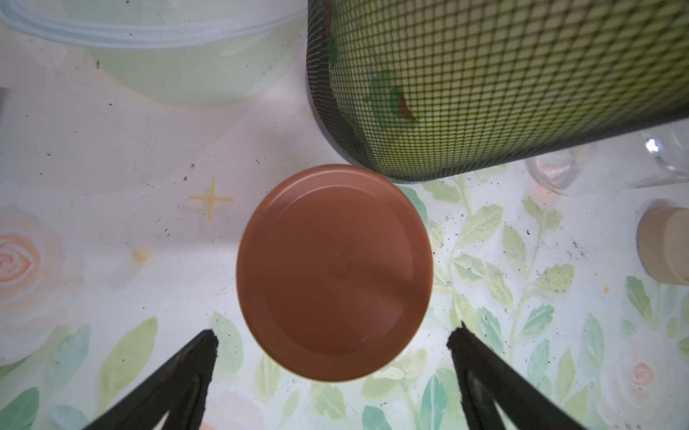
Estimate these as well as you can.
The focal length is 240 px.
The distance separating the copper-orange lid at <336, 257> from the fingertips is 3.2 centimeters.
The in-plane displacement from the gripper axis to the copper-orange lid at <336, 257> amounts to 0.1 centimeters left and 2.9 centimeters up.
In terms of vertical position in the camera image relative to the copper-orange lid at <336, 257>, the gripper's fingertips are further down.
